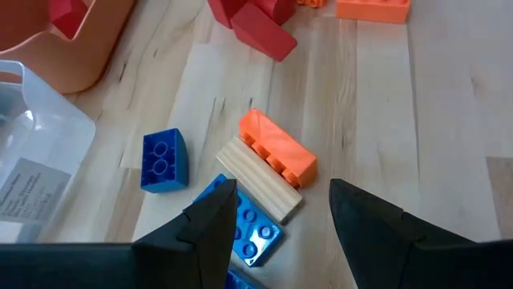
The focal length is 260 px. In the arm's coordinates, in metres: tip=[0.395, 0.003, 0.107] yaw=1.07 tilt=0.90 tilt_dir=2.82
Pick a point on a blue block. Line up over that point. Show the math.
Blue block: pixel (164, 172)
Going straight down, the gripper lands at: (301, 238)
Error right in the picture ≈ -0.103 m
Error up in the picture ≈ 0.051 m
Picture right, in the arm's axes = (cos(yaw), sin(yaw)) = (cos(1.07), sin(1.07)) = (0.480, 0.877)
Picture up, in the arm's axes = (-sin(yaw), cos(yaw)) = (-0.877, 0.480)
Move = error right * picture right + error up * picture up = -0.103 * (0.480, 0.877) + 0.051 * (-0.877, 0.480) = (-0.094, -0.066) m
Goal = tip + move = (0.395, 0.003) + (-0.094, -0.066) = (0.301, -0.063) m
Length of the move = sqrt((-0.094)^2 + (-0.066)^2) = 0.115 m
Lined up before moving (within 0.02 m)? 0.115 >= 0.02, so no
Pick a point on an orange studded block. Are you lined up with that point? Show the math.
Orange studded block: pixel (287, 156)
Going straight down, the gripper lands at: (301, 238)
Error right in the picture ≈ -0.003 m
Error up in the picture ≈ 0.049 m
Picture right, in the arm's axes = (cos(yaw), sin(yaw)) = (cos(1.07), sin(1.07)) = (0.480, 0.877)
Picture up, in the arm's axes = (-sin(yaw), cos(yaw)) = (-0.877, 0.480)
Move = error right * picture right + error up * picture up = -0.003 * (0.480, 0.877) + 0.049 * (-0.877, 0.480) = (-0.044, 0.021) m
Goal = tip + move = (0.395, 0.003) + (-0.044, 0.021) = (0.351, 0.024) m
Length of the move = sqrt((-0.044)^2 + 0.021^2) = 0.049 m
Lined up (within 0.02 m)? 0.049 >= 0.02, so no
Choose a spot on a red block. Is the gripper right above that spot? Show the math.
Red block: pixel (259, 32)
Going straight down, the gripper lands at: (301, 238)
Error right in the picture ≈ -0.022 m
Error up in the picture ≈ 0.191 m
Picture right, in the arm's axes = (cos(yaw), sin(yaw)) = (cos(1.07), sin(1.07)) = (0.480, 0.877)
Picture up, in the arm's axes = (-sin(yaw), cos(yaw)) = (-0.877, 0.480)
Move = error right * picture right + error up * picture up = -0.022 * (0.480, 0.877) + 0.191 * (-0.877, 0.480) = (-0.178, 0.072) m
Goal = tip + move = (0.395, 0.003) + (-0.178, 0.072) = (0.217, 0.075) m
Length of the move = sqrt((-0.178)^2 + 0.072^2) = 0.192 m
Lined up (within 0.02 m)? 0.192 >= 0.02, so no
